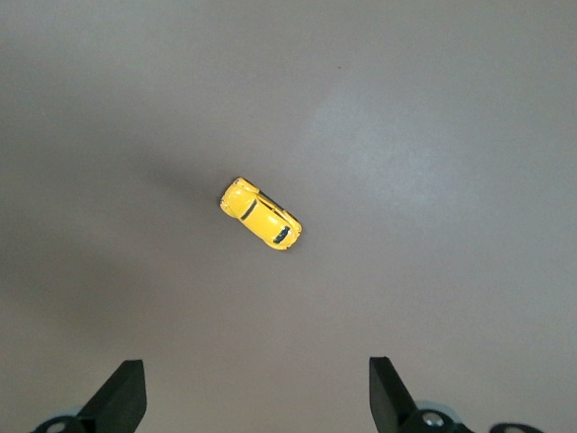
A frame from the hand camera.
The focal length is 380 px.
**Any idea how far the car at (261, 215) is from the surface at (501, 284) in inches? Leave out the unit.**
12.5

**Give me the depth of the surface at (501, 284). (Unit: inches) Leave out the unit.**
19.0

**Could you estimate how far the surface at (36, 334) is from the camera in inches? Leave out the unit.**
20.3

**Give the depth of the surface at (37, 380) relative to the camera. (Unit: inches) Leave out the unit.**
20.8

**Find the distance between the car at (261, 215) and the camera. (Unit: inches) Leave out the unit.**
17.4

